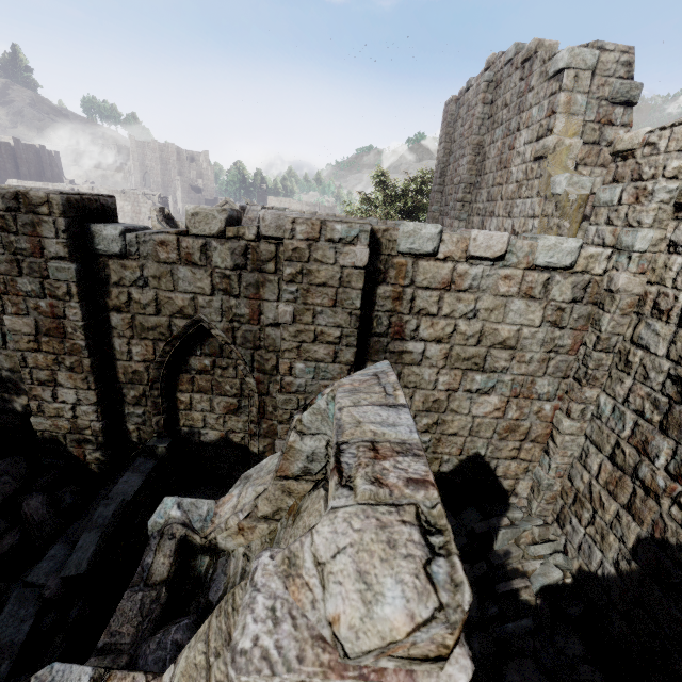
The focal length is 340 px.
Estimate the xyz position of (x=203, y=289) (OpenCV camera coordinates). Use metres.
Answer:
(-2.37, -0.89, 5.86)

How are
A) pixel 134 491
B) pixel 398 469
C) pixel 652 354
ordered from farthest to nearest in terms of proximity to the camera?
pixel 134 491
pixel 652 354
pixel 398 469

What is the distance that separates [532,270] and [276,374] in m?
4.78

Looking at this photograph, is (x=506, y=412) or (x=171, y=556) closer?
(x=171, y=556)

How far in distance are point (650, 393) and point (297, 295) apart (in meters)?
5.51

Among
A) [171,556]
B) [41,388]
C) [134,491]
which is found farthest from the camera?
[41,388]

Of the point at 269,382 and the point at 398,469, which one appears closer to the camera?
the point at 398,469

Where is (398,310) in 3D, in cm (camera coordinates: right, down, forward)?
(99, -53, 590)

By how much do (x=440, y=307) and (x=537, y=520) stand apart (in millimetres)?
4930

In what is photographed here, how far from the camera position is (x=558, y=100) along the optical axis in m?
8.16

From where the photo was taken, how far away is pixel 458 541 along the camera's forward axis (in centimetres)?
655

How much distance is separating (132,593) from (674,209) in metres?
7.45

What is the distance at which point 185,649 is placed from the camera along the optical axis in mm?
978

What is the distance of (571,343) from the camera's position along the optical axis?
606 centimetres

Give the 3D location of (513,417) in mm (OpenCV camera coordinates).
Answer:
(3334, 1476, 6605)

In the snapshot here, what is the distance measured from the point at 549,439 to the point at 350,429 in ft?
23.4

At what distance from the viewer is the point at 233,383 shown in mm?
6777

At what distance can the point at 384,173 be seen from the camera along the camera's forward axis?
26.0 m

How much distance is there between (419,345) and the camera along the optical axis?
612 cm

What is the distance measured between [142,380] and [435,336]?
18.2 ft

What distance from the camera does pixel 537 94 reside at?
9180 millimetres

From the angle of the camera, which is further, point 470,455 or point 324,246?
point 470,455

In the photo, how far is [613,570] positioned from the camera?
539 centimetres
